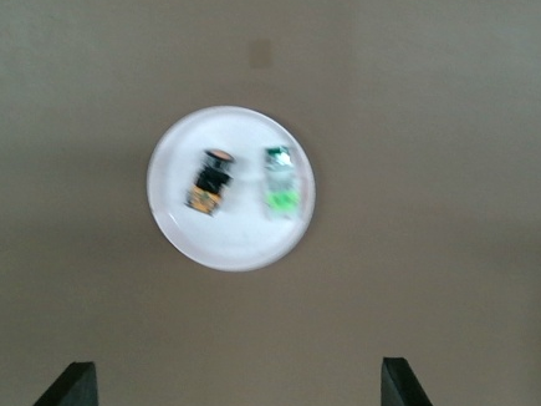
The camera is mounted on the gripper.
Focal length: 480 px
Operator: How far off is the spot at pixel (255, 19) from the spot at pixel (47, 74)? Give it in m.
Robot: 0.242
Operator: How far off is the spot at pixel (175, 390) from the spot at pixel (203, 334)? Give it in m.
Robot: 0.086
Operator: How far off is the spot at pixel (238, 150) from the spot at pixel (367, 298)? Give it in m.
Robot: 0.228
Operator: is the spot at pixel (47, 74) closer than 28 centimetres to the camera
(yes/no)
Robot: No
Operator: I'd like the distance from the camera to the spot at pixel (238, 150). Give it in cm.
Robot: 53.7
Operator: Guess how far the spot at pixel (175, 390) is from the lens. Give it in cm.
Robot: 60.9
